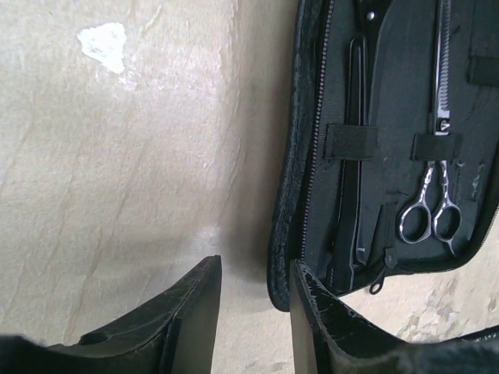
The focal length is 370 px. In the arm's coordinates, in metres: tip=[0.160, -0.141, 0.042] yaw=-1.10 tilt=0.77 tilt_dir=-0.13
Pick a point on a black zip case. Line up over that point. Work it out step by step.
Black zip case: at (373, 51)
Going straight down, the gripper lands at: (220, 238)
Gap right in the image ≈ 0.064 m
Gap up in the image ≈ 0.088 m
Image right, in the arm's axes = (cos(yaw), sin(yaw)) = (cos(-1.10), sin(-1.10)) = (0.454, -0.891)
Image up, in the arm's axes = (-sin(yaw), cos(yaw)) = (0.891, 0.454)
Move = gap right × image right + gap up × image up = 0.064 × (0.454, -0.891) + 0.088 × (0.891, 0.454) = (0.107, -0.017) m
Goal = tip + move = (0.160, -0.141) + (0.107, -0.017) = (0.267, -0.158) m
Length of the move = √(0.107² + (-0.017)²) = 0.108 m
Lined up to begin with (within 0.02 m)? 0.108 ≥ 0.02, so no
